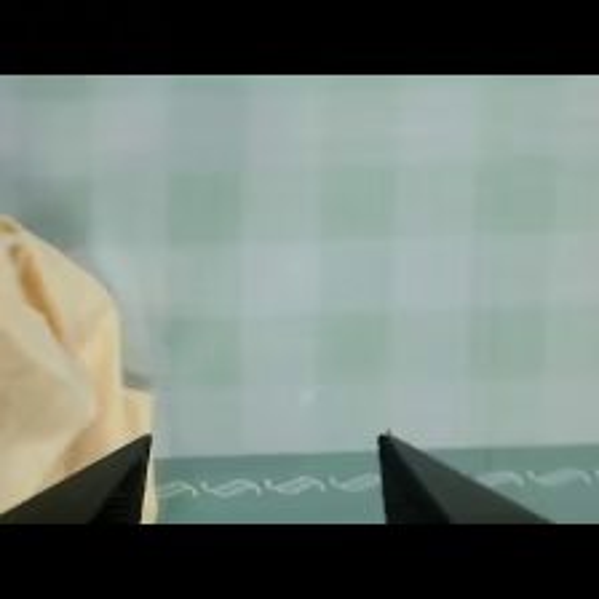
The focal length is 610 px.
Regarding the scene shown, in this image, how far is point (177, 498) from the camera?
0.345m

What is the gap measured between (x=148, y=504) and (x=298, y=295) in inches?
5.63

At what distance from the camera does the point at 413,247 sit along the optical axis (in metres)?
0.324

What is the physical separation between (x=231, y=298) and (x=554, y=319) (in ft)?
0.565

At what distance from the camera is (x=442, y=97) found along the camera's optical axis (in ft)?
1.034

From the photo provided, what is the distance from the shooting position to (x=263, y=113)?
31.8 cm

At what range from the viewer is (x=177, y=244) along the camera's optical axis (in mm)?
328

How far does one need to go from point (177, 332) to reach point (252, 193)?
0.277ft

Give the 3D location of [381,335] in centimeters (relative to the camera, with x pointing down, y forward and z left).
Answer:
(0.1, 33.0, -6.5)

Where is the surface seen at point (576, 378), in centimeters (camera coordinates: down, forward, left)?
(2.4, 33.0, -17.0)

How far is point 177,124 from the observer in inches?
12.61

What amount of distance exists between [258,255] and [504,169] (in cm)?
13.5

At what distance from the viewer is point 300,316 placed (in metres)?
0.330

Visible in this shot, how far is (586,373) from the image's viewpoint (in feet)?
1.081

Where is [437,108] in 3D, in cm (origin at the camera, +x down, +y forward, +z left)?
(-11.6, 31.6, -9.1)

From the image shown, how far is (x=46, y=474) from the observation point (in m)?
0.339

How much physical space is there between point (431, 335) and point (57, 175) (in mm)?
217

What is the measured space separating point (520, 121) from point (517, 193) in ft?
0.119
